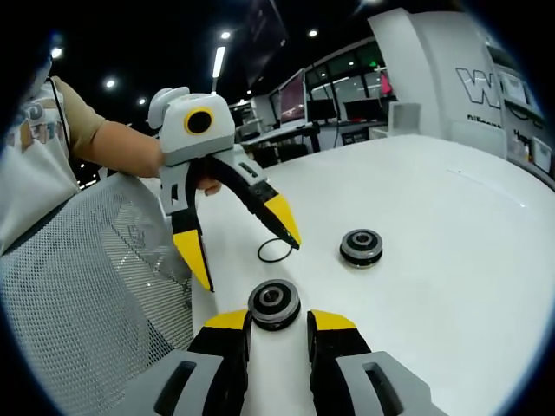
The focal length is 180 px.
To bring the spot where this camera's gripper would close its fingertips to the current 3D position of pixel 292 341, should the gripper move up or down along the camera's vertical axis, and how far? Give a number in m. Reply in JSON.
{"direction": "down", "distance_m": 0.027}

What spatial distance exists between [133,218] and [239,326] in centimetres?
25.0

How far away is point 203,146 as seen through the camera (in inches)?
6.21

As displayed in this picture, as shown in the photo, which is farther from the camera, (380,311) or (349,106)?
(349,106)

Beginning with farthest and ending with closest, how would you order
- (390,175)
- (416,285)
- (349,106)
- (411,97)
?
1. (349,106)
2. (411,97)
3. (390,175)
4. (416,285)

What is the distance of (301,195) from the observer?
0.334m

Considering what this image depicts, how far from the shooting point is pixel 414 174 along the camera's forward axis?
0.308 meters

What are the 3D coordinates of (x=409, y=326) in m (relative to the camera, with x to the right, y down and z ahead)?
(0.096, 0.078, 0.094)

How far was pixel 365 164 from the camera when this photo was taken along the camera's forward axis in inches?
16.52

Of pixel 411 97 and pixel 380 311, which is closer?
pixel 380 311

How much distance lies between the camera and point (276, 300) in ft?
0.433

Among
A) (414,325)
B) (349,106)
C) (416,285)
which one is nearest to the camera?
(414,325)

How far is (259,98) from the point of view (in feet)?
13.386

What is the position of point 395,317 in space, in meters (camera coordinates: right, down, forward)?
(0.088, 0.073, 0.105)

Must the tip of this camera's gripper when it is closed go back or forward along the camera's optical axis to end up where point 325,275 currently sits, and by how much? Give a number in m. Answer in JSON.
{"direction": "forward", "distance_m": 0.039}

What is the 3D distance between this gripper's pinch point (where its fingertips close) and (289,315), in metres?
0.009

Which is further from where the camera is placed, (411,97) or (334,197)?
(411,97)

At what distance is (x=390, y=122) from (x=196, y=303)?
1.835 metres

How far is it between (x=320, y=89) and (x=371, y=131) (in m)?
2.452

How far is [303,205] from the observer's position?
0.976 feet

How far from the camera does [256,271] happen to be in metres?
0.191

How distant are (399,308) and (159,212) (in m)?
0.360

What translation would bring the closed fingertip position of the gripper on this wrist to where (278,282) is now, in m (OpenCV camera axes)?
(-0.005, -0.010, 0.022)

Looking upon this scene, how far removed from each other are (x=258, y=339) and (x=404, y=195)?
0.948ft

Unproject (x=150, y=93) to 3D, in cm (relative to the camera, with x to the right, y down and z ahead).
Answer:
(-237.9, -236.9, 211.2)

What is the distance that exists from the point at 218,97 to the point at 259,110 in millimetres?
5029

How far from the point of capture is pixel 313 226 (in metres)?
0.239
